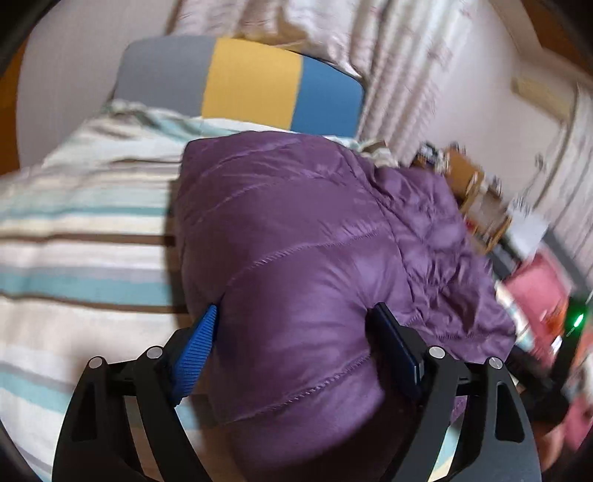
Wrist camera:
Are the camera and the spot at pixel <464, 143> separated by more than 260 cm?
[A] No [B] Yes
A
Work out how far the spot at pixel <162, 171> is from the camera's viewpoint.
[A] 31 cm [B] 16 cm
A
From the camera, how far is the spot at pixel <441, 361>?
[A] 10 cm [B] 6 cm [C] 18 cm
B
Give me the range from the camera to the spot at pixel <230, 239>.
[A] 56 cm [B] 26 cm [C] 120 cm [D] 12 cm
D
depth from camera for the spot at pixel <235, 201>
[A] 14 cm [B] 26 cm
A
